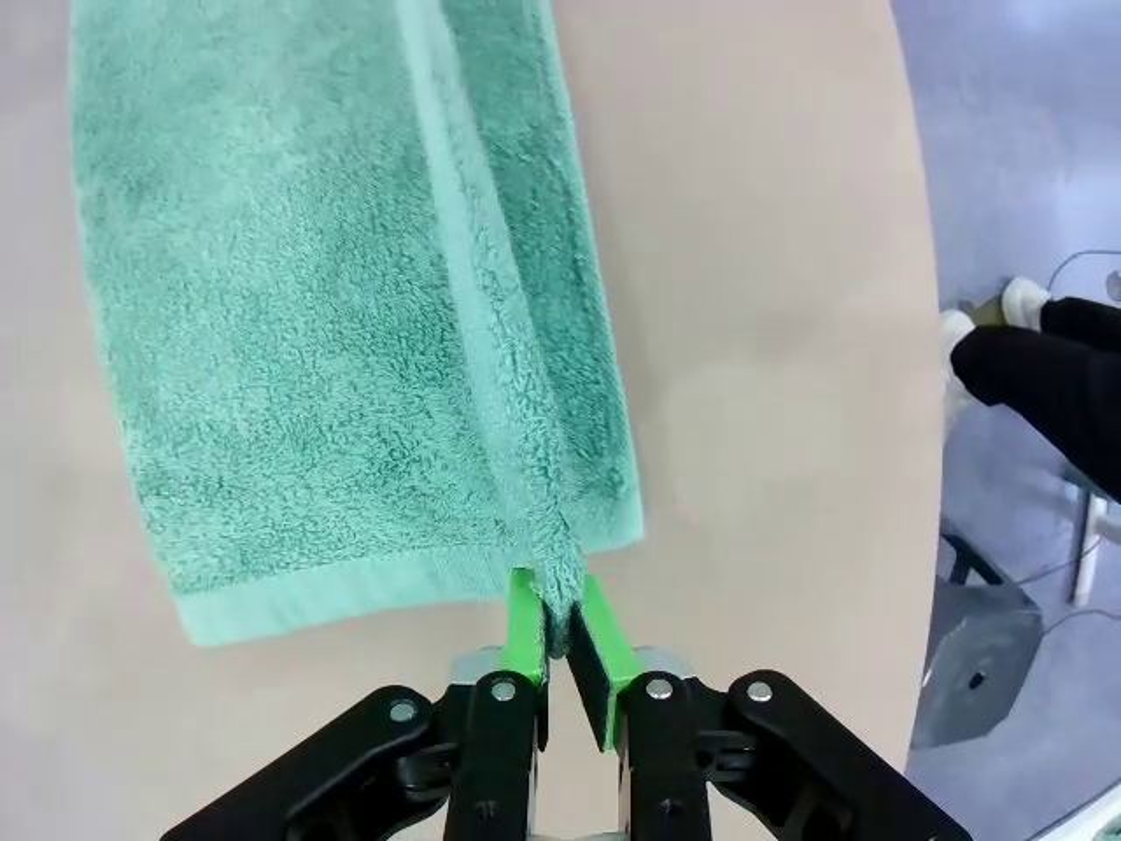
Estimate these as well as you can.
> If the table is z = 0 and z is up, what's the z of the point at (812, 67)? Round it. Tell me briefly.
It's 0 cm up.
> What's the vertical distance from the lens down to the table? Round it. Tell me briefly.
It's 19 cm up.
